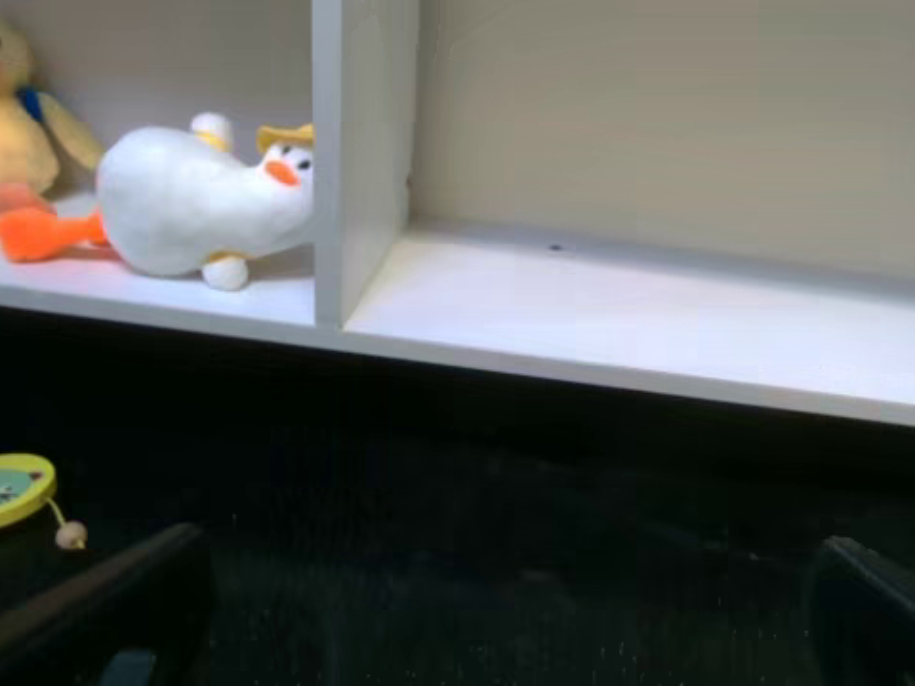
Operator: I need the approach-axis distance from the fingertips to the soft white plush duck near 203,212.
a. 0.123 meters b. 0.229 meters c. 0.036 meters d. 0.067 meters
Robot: b
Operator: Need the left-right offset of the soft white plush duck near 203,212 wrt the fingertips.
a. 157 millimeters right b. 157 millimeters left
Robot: b
